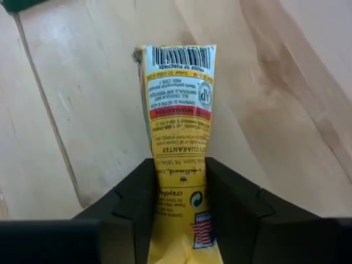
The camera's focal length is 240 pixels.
<question>Estimate depth: the small yellow packet at column 176, row 110. Give it in meters.</question>
<answer>0.095</answer>
<question>What distance is point column 107, row 26 from the camera at (meters)?</question>
<answer>0.135</answer>
<question>0.09 meters — is point column 126, row 194 closer than that to the camera?</question>
<answer>yes</answer>
<question>Depth check: is point column 13, row 230 in front of point column 298, row 134 from the camera's point of view?</question>
<answer>yes</answer>
<question>Find the depth of point column 48, row 157. Give it in meters.</question>
<answer>0.118</answer>
<question>Need the farther of point column 51, row 52 and point column 180, row 214 from the camera.</question>
<answer>point column 51, row 52</answer>
<question>I'm wondering how far point column 126, row 194 is from the small yellow packet at column 176, row 110. Give it in meters.</question>
<answer>0.040</answer>
